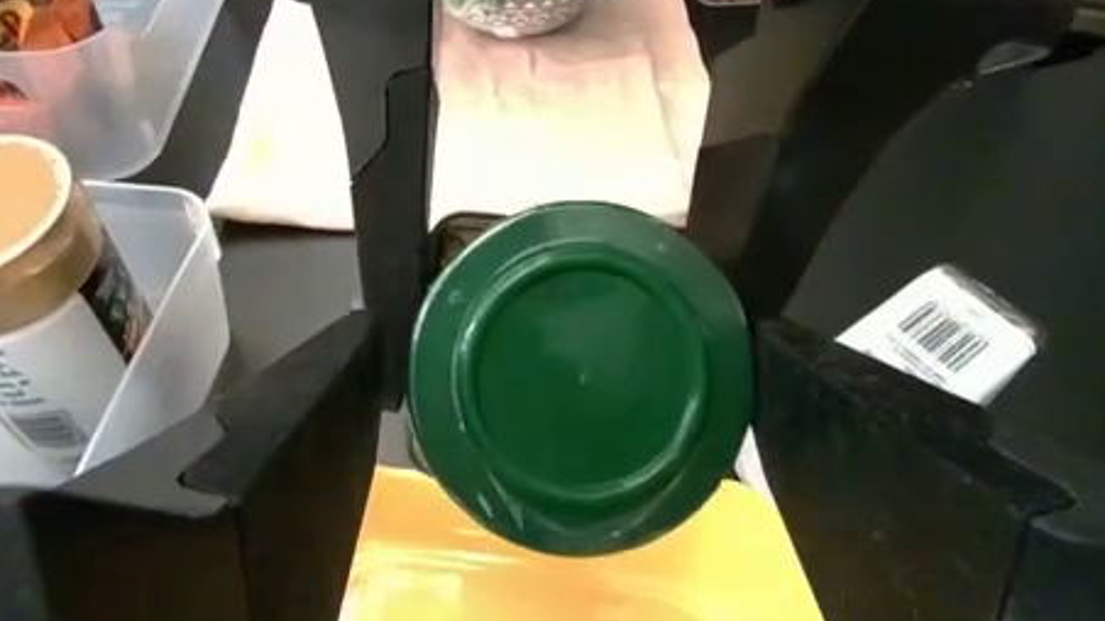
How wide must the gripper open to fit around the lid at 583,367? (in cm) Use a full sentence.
The lid at 583,367 measures 4.3 cm across.

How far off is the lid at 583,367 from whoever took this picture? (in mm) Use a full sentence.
The lid at 583,367 sits 99 mm from the camera.

